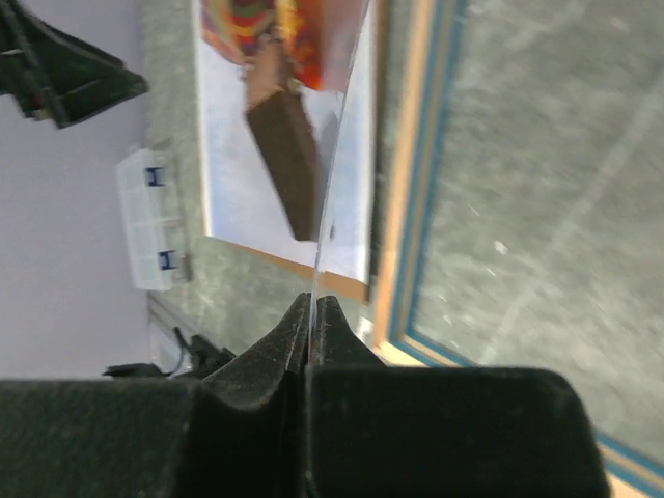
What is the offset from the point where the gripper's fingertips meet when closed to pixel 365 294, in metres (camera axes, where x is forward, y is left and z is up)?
(0.226, -0.033, -0.020)

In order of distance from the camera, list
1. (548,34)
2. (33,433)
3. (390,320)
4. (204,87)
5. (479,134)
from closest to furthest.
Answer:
(33,433) < (548,34) < (479,134) < (390,320) < (204,87)

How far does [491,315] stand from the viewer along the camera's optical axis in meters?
0.292

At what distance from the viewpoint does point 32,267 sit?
0.675m

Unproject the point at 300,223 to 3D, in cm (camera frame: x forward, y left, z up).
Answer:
(43.0, 3.0, 2.4)

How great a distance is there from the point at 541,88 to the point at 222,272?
437 millimetres

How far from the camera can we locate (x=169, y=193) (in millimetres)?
644

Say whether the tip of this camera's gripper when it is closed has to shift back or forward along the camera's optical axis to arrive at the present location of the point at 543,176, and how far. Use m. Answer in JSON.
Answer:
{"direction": "forward", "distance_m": 0.105}

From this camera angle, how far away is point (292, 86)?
1.348 feet

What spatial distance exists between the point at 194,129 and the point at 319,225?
0.275 m

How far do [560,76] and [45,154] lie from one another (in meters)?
0.681

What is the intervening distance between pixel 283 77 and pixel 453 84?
187 mm

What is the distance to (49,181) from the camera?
0.662 metres

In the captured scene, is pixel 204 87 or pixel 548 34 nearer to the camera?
pixel 548 34

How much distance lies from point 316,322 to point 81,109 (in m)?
0.356

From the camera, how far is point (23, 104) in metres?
0.355

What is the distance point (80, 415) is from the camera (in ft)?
0.106

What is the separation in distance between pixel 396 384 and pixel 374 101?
1.099ft

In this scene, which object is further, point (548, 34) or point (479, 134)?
point (479, 134)

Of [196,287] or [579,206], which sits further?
[196,287]

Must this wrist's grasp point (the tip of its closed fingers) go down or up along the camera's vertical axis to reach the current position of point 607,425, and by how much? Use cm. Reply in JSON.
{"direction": "down", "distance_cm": 8.0}

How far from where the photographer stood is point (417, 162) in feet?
1.018

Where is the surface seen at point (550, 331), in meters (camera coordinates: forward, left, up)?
(0.264, -0.129, -0.049)

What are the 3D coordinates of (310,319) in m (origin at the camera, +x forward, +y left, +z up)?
(0.116, 0.005, -0.018)

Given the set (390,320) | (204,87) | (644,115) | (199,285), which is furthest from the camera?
(199,285)

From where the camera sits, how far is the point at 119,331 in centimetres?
79.1

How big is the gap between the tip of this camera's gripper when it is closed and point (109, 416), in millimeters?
118
